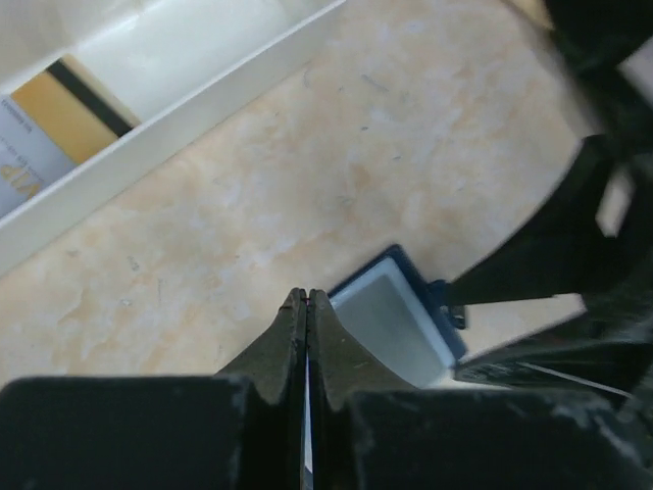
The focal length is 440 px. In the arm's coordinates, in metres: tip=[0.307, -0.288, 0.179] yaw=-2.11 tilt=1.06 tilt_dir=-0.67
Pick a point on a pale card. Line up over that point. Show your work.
Pale card: pixel (1, 155)
Spot straight below the gripper: (255, 313)
Error right in the picture ≈ -0.160 m
Error up in the picture ≈ 0.093 m
Picture right, in the arm's axes = (cos(yaw), sin(yaw)) = (cos(-2.11), sin(-2.11)) = (-0.513, -0.858)
Picture up, in the arm's axes = (-sin(yaw), cos(yaw)) = (0.858, -0.513)
Move = error right * picture right + error up * picture up = -0.160 * (-0.513, -0.858) + 0.093 * (0.858, -0.513) = (0.162, 0.090) m
New position = tip + move = (0.307, -0.288) + (0.162, 0.090) = (0.469, -0.198) m
Length of the move = sqrt(0.162^2 + 0.090^2) = 0.185 m
Lined up before the move (within 0.02 m)? 0.185 >= 0.02, so no
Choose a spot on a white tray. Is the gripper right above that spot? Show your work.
White tray: pixel (174, 128)
Spot straight below the gripper: (255, 313)
Error right in the picture ≈ -0.055 m
Error up in the picture ≈ 0.102 m
Picture right, in the arm's axes = (cos(yaw), sin(yaw)) = (cos(-2.11), sin(-2.11)) = (-0.513, -0.858)
Picture up, in the arm's axes = (-sin(yaw), cos(yaw)) = (0.858, -0.513)
Move = error right * picture right + error up * picture up = -0.055 * (-0.513, -0.858) + 0.102 * (0.858, -0.513) = (0.116, -0.005) m
New position = tip + move = (0.307, -0.288) + (0.116, -0.005) = (0.423, -0.293) m
Length of the move = sqrt(0.116^2 + (-0.005)^2) = 0.116 m
Lined up (within 0.02 m)? 0.116 >= 0.02, so no
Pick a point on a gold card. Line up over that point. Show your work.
Gold card: pixel (66, 112)
Spot straight below the gripper: (255, 313)
Error right in the picture ≈ -0.126 m
Error up in the picture ≈ 0.124 m
Picture right, in the arm's axes = (cos(yaw), sin(yaw)) = (cos(-2.11), sin(-2.11)) = (-0.513, -0.858)
Picture up, in the arm's axes = (-sin(yaw), cos(yaw)) = (0.858, -0.513)
Move = error right * picture right + error up * picture up = -0.126 * (-0.513, -0.858) + 0.124 * (0.858, -0.513) = (0.171, 0.044) m
New position = tip + move = (0.307, -0.288) + (0.171, 0.044) = (0.478, -0.244) m
Length of the move = sqrt(0.171^2 + 0.044^2) = 0.177 m
Lined up before the move (within 0.02 m)? 0.177 >= 0.02, so no
